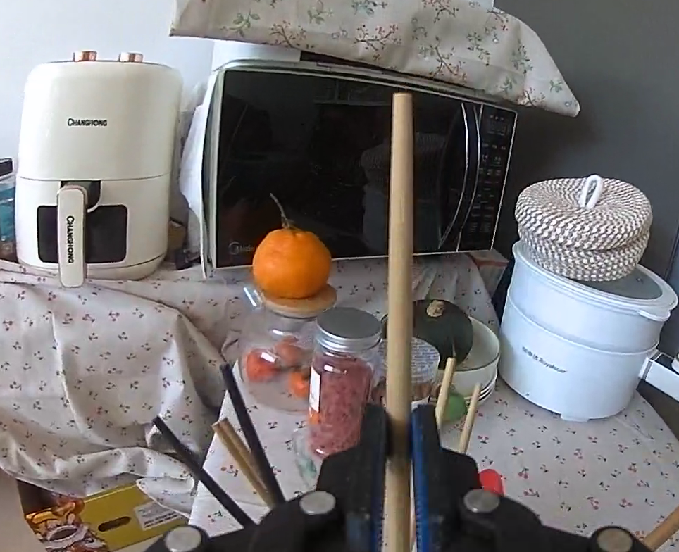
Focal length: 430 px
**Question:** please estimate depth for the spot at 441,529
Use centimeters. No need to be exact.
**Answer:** 7

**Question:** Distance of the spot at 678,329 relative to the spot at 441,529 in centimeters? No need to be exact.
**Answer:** 69

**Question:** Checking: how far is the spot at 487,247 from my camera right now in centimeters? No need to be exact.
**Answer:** 69

